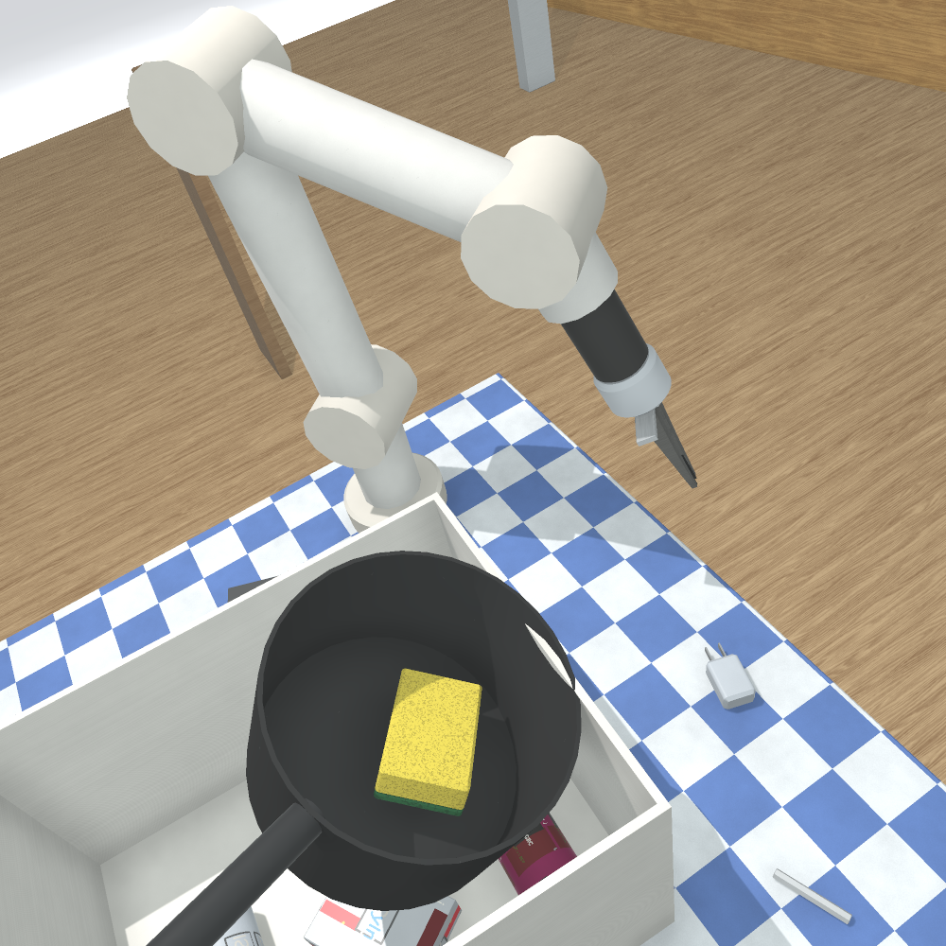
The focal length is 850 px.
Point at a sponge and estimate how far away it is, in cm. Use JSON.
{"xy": [430, 743], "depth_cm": 56.4}
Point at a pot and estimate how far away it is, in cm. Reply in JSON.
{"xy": [344, 727], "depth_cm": 60.3}
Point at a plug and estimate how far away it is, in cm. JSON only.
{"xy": [729, 680], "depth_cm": 74.4}
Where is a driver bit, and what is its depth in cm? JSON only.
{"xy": [813, 896], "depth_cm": 63.2}
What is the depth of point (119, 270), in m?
3.142
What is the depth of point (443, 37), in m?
4.131
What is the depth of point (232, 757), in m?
0.751
